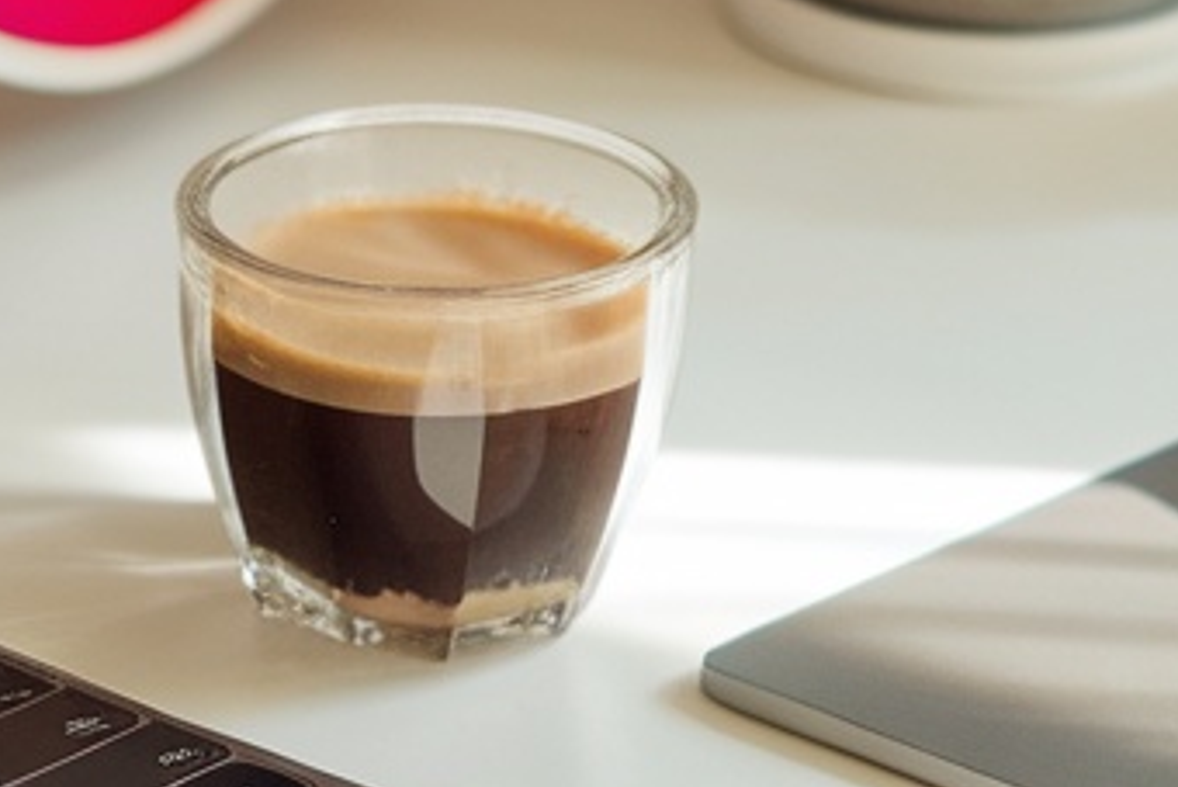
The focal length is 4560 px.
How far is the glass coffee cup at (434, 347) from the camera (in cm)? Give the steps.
Opposite edges: (434, 106), (434, 654)
Actual span ≈ 10.6 cm
Span in the image = 654 - 106 = 548 px
Distance = focal length · actual span / span in the image = 4560 · 10.6 / 548 = 88.2 cm
